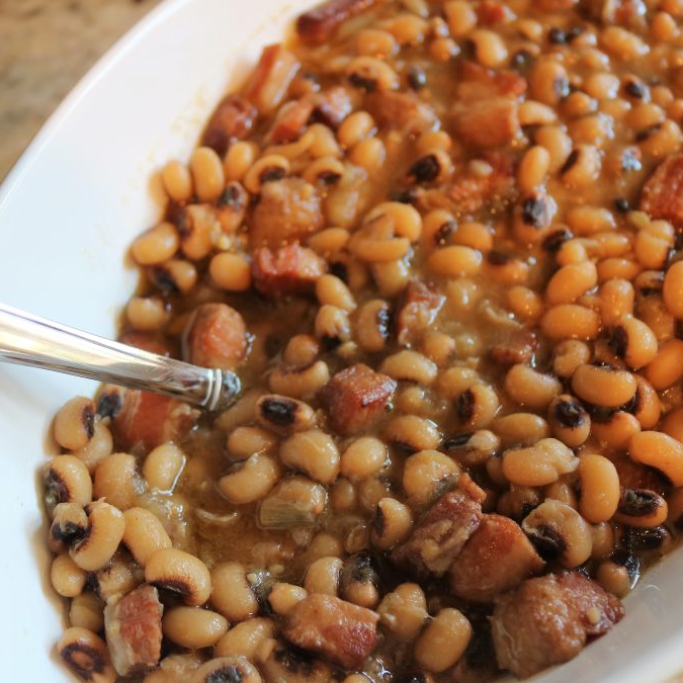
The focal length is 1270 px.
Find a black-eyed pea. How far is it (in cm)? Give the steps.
Pixel: (537, 463)
Edge pixels: (501, 470), (576, 457)
Span in the image = sqrt((576 - 501)^2 + (470 - 457)^2) = 76 px
Physical span: about 1.2 cm
Depth = focal length * physical span / span in the image = 1270 * 1.2 / 76 = 20.1 cm
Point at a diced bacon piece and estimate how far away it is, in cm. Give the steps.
Pixel: (549, 621)
Edge pixels: (494, 647), (614, 596)
Span in the image = sqrt((614 - 494)^2 + (647 - 596)^2) = 130 px
Physical span: about 1.8 cm
Depth = focal length * physical span / span in the image = 1270 * 1.8 / 130 = 17.6 cm
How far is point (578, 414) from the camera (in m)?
0.200
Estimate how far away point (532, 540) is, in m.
0.191
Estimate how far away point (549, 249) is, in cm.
22.3
